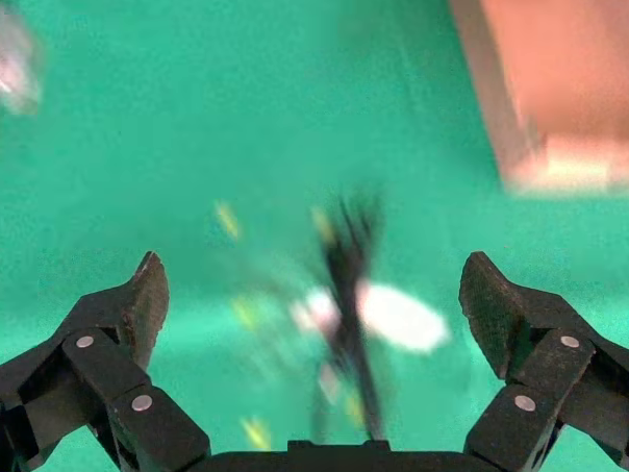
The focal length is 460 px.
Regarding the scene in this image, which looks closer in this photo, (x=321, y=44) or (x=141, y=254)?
(x=141, y=254)

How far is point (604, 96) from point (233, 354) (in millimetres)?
374

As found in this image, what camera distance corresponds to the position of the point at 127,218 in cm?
28.3

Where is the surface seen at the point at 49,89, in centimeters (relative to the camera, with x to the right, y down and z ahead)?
(-18.7, -10.4, 30.7)

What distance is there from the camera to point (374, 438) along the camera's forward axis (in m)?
0.263

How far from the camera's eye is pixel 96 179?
28.8cm

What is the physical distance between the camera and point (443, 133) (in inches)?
13.97

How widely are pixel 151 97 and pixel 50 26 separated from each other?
0.100 m

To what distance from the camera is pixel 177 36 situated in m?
0.344

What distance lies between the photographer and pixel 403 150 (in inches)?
13.47

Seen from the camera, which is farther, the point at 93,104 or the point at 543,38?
the point at 543,38

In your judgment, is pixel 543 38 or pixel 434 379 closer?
pixel 434 379

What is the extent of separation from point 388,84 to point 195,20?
16.2 centimetres

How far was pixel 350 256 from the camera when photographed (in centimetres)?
30.2

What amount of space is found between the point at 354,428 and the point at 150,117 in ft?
0.802

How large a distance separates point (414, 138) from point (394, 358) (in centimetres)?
16.5

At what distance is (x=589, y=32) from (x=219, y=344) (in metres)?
0.425

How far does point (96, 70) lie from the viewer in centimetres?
32.0

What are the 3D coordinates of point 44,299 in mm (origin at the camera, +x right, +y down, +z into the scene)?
(-159, 37, 255)

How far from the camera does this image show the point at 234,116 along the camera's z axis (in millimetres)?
326

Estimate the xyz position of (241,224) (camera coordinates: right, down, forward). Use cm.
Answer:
(-4.8, -0.8, 29.6)
